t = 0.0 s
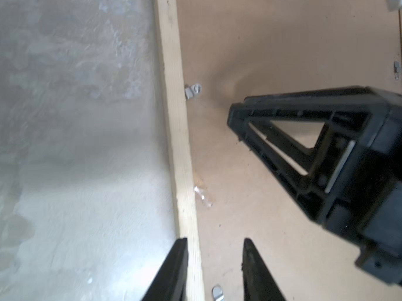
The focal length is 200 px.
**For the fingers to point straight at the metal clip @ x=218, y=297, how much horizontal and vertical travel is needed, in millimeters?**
4 mm right and 113 mm down

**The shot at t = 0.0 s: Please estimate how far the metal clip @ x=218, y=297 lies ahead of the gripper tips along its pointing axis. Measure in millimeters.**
36 mm

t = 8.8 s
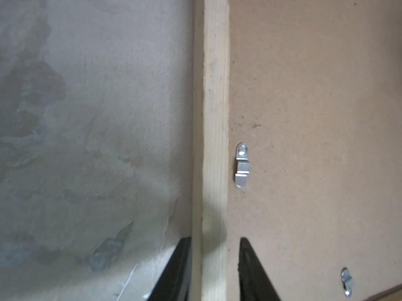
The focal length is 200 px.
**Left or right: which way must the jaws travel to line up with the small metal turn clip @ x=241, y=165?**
right

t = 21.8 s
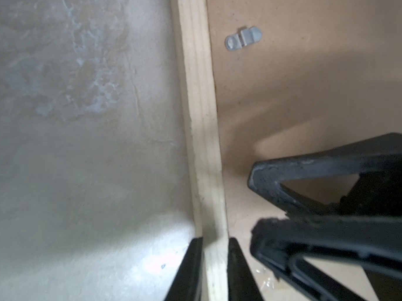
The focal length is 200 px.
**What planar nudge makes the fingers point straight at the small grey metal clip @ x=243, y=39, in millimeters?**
19 mm right and 84 mm up

